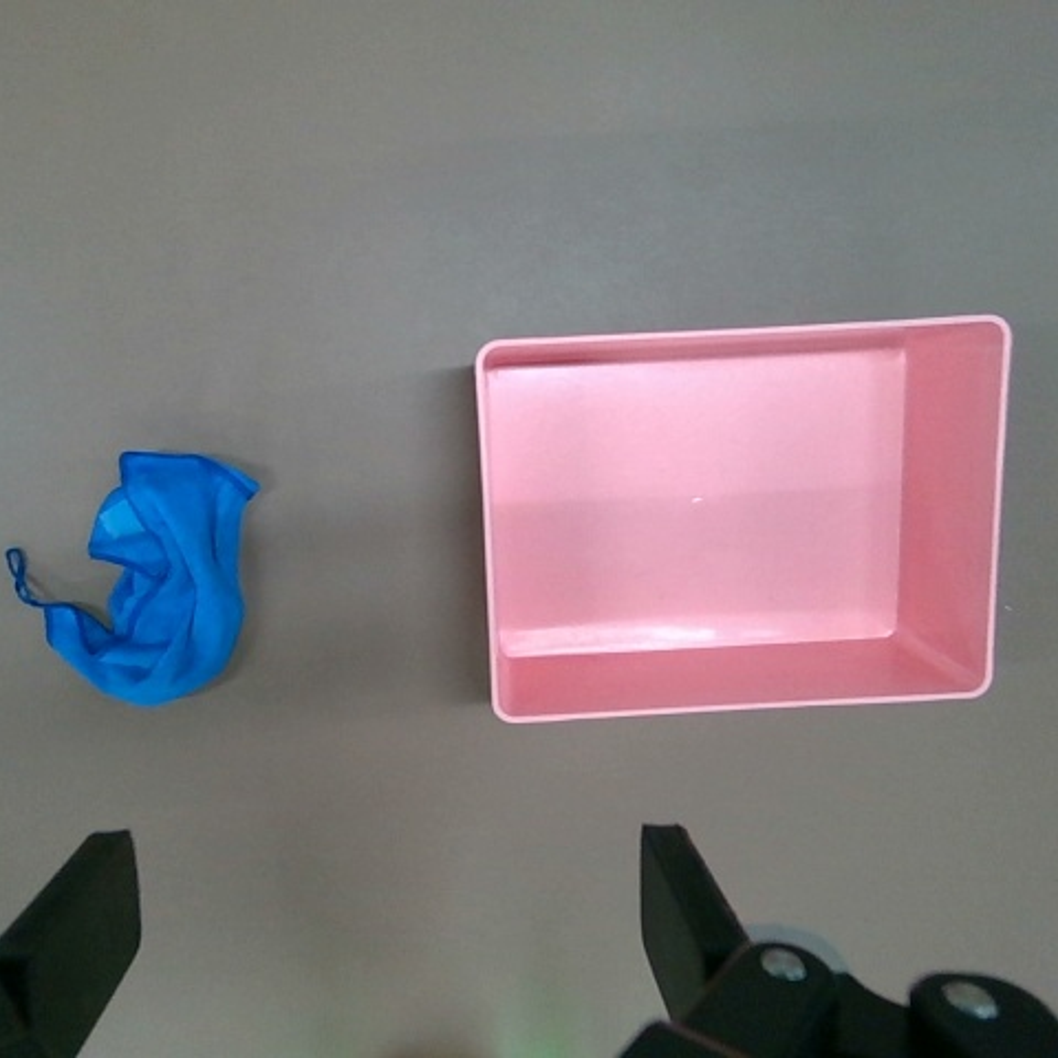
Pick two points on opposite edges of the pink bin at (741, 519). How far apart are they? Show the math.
Physical size: about 33.4 cm
Opposite edges: (486, 532), (999, 506)
Apparent size = sqrt((999 - 486)^2 + (532 - 506)^2) = 514 px
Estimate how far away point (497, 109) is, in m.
0.579
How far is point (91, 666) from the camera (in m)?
0.613
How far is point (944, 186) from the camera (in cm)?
58.6
